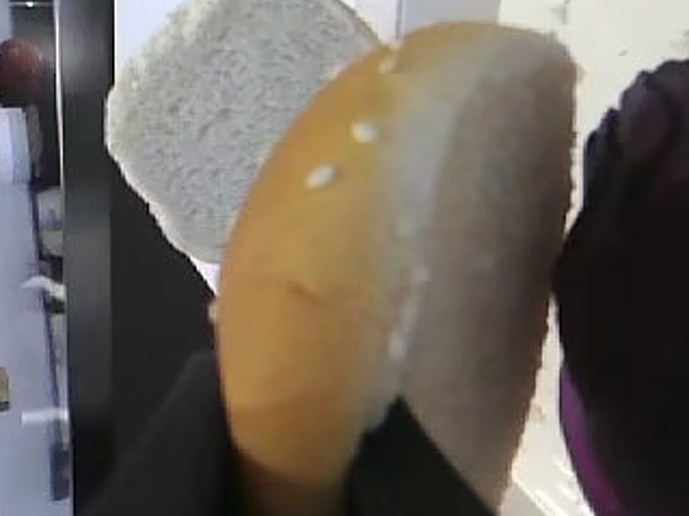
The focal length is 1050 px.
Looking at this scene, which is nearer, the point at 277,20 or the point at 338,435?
the point at 338,435

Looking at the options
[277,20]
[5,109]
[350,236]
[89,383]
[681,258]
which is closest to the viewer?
[350,236]

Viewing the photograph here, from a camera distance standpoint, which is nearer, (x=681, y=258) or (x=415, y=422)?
(x=415, y=422)

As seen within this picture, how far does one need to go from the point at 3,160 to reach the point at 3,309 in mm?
562

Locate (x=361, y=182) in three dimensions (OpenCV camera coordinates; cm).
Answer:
(0.2, -0.7, 9.2)

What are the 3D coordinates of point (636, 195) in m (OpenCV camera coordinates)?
(0.040, -0.009, 0.146)

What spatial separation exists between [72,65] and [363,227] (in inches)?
28.32

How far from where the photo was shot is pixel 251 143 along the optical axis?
0.306 m

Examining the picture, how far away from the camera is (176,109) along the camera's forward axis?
0.298m

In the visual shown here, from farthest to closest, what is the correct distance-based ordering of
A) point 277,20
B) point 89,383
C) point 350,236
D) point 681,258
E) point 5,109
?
point 5,109 > point 89,383 > point 277,20 > point 681,258 > point 350,236

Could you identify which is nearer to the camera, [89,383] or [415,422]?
[415,422]

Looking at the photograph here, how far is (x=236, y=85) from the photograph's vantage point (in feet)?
0.978

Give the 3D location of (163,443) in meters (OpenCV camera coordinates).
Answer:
(-0.016, 0.017, 0.096)

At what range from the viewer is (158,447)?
95 mm

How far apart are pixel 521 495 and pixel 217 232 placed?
0.367 feet

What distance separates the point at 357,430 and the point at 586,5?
6.70 inches

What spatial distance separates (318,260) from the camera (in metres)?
0.089

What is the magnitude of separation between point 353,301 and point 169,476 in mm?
21

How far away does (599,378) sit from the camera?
0.163m

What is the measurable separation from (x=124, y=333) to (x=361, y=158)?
30.36 inches

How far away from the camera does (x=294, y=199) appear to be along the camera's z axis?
0.094 metres

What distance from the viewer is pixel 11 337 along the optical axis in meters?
1.635

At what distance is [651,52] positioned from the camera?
0.220m
